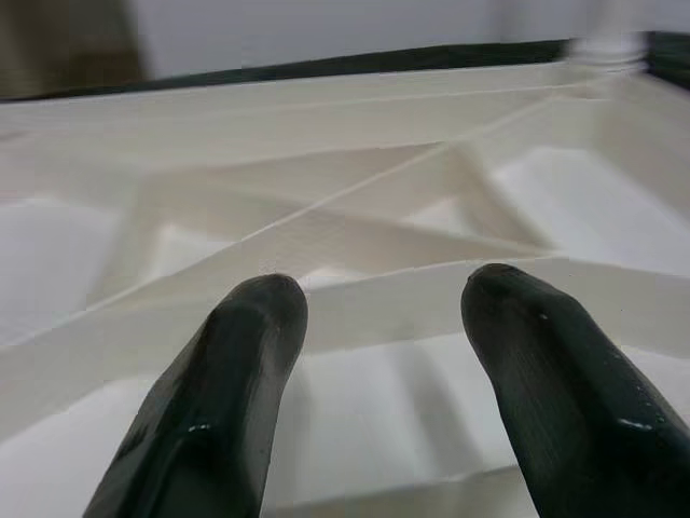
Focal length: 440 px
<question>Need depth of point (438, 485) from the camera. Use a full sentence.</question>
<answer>Point (438, 485) sits 116 mm from the camera.</answer>
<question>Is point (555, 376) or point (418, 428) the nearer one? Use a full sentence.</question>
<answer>Of point (555, 376) and point (418, 428), the lower depth value goes to point (555, 376).</answer>
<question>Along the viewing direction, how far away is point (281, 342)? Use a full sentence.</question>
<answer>Point (281, 342) appears at a camera distance of 80 mm.</answer>
